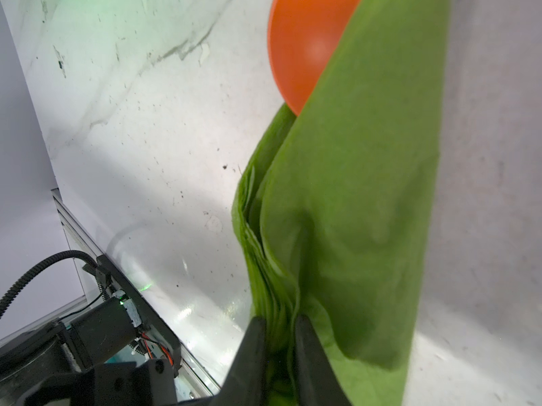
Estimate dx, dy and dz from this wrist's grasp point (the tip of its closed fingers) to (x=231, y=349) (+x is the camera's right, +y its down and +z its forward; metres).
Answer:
(-0.035, 0.067, 0.100)

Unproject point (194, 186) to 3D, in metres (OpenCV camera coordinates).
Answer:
(-0.051, -0.011, 0.155)

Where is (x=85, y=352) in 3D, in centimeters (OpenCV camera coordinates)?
(-20.5, 15.4, 26.3)

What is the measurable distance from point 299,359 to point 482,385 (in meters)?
0.071

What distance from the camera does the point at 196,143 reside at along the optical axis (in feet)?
0.458

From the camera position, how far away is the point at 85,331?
270 mm

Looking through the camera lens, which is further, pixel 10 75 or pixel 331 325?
pixel 10 75

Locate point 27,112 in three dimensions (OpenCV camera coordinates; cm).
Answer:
(-40.7, -14.2, 39.1)

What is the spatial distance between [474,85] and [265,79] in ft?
0.236

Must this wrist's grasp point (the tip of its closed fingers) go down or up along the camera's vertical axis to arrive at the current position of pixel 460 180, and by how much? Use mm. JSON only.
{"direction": "up", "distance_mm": 54}

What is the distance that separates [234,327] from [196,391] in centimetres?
17.0

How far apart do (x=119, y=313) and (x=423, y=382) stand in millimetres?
328

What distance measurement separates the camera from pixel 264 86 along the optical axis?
99 mm

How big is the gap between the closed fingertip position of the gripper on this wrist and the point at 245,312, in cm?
7.6

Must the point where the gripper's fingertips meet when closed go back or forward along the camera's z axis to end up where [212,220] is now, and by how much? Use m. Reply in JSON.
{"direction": "forward", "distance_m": 0.059}

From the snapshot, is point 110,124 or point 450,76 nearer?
point 450,76

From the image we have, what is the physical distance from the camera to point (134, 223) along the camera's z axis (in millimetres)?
242

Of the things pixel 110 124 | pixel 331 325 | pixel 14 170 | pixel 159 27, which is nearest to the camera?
pixel 331 325

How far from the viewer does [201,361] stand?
0.246 metres

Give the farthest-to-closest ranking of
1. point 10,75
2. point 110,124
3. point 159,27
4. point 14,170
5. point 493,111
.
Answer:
point 14,170 > point 10,75 > point 110,124 > point 159,27 > point 493,111

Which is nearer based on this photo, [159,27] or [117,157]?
[159,27]

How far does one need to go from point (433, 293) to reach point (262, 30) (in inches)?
4.59

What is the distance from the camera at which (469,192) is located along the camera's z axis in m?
0.067

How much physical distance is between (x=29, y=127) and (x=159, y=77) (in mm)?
433

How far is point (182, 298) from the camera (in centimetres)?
22.8

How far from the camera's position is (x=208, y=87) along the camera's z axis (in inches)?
4.72

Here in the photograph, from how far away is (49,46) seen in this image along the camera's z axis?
0.242m
